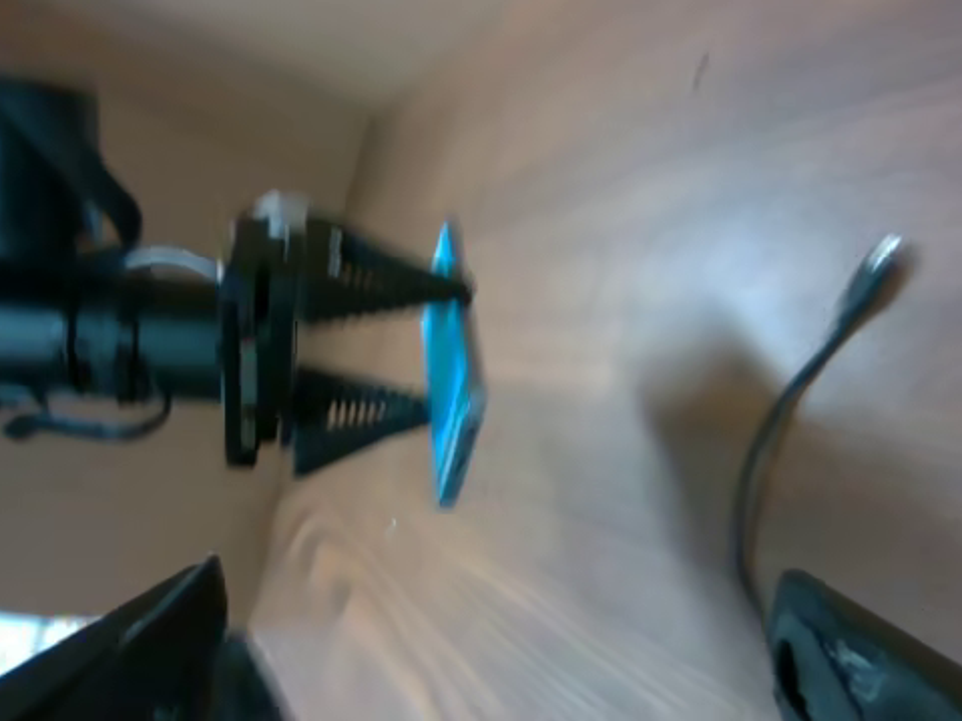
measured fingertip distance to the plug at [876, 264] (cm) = 25.6
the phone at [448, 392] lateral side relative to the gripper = left
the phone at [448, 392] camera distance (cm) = 26.6
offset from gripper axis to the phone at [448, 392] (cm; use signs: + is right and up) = [-2.1, -5.2]
